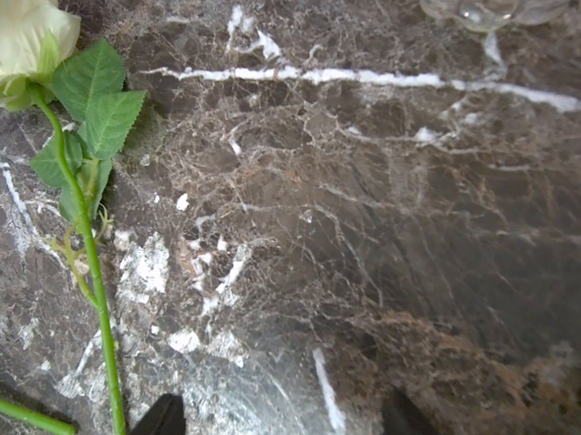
How far must you still advance to be level with the green stem at (64, 430)?
1. 4.8 cm 2. 3.3 cm
Answer: 1.
move needed by the fingertips to reach the cream rose, gripper frame
1. left by 15.5 cm, down by 9.7 cm, forward by 14.2 cm 2. right by 15.5 cm, down by 9.7 cm, forward by 14.2 cm 3. right by 15.5 cm, up by 9.7 cm, forward by 14.2 cm 4. left by 15.5 cm, up by 9.7 cm, forward by 14.2 cm
Answer: 4.
Looking at the image, how far left or right of the fingertips is the green stem at (64, 430)?
1. right by 11.6 cm 2. left by 11.6 cm
Answer: 2.
In the image seen by the wrist camera, must the arm shift upward or downward to aim at the green stem at (64, 430)?
1. down 2. up
Answer: 1.
